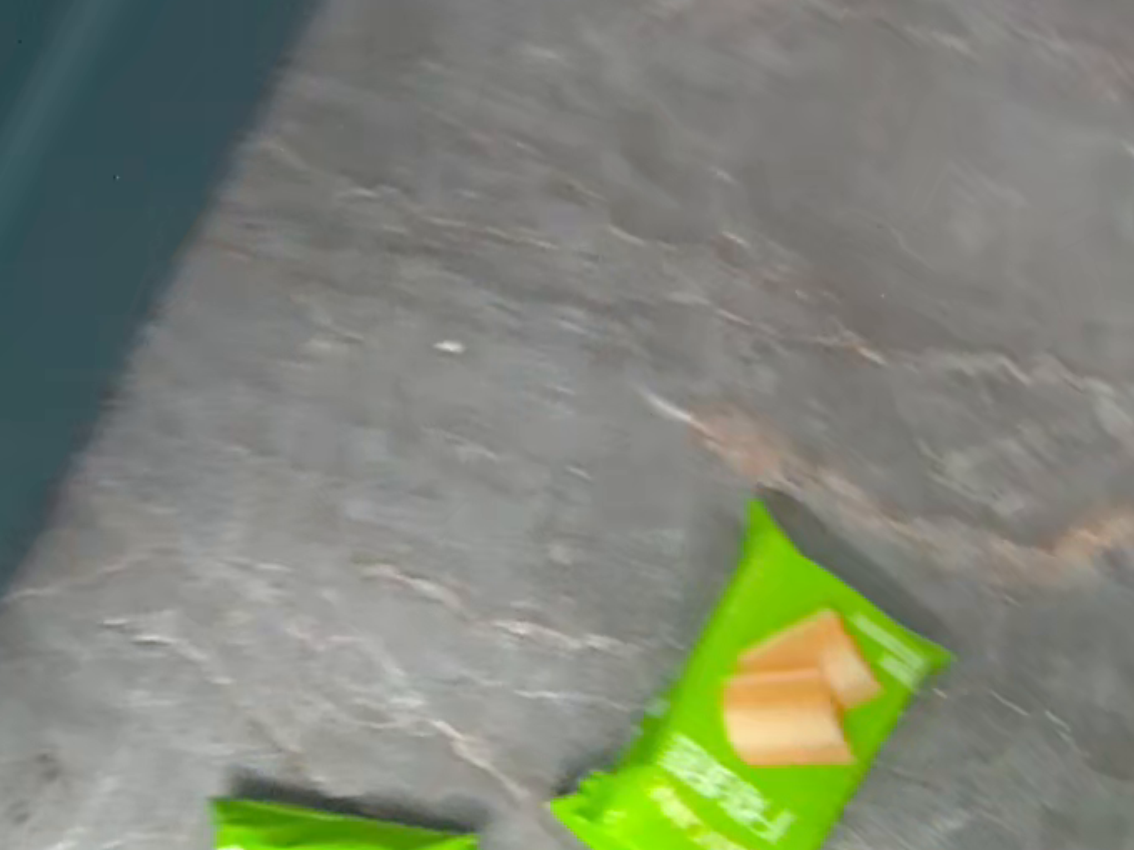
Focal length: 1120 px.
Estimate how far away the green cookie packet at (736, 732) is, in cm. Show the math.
True size ≈ 4.1 cm
Edge pixels: (669, 688), (845, 804)
Apparent size = √((845 - 669)² + (804 - 688)²) = 211 px
Distance from the camera = focal length × true size / apparent size = 1120 × 4.1 / 211 = 21.8 cm
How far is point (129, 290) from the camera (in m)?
0.22
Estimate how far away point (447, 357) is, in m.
0.24
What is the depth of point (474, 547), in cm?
23.5
